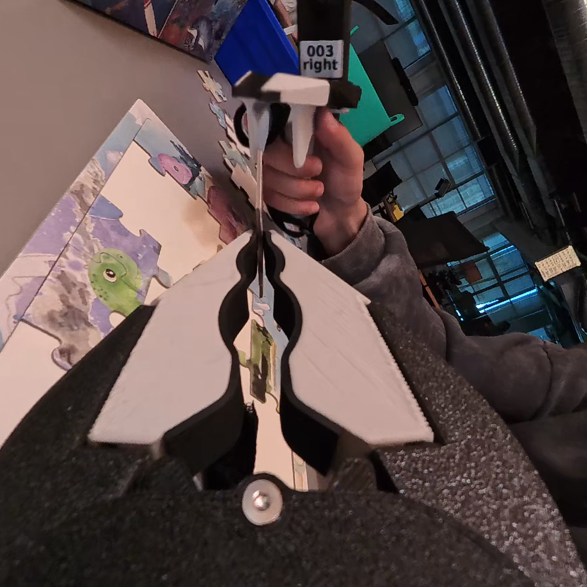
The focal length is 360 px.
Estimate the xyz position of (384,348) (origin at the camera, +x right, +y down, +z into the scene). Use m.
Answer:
(0.020, 0.012, 0.085)

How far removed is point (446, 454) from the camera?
0.066m

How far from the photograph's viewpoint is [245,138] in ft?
1.054

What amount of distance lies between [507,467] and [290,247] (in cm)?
7.9

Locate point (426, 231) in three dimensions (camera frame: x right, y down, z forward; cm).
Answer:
(57.0, -28.4, 160.5)

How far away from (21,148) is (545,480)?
0.510m

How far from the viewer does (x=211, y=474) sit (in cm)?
18.2

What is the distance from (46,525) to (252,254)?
0.282 feet

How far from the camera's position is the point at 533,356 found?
46.6 centimetres

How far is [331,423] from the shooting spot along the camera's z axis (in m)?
0.069

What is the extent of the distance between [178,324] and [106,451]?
0.032 m

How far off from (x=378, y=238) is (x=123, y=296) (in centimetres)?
30.1

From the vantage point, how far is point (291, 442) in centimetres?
8.1

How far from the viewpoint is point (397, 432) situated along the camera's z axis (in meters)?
0.068

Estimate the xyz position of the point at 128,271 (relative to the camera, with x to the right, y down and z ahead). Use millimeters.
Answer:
(-89, -13, 188)

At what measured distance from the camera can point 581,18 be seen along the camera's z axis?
2.865 meters

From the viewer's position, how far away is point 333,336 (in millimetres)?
87

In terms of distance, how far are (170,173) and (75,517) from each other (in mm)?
259
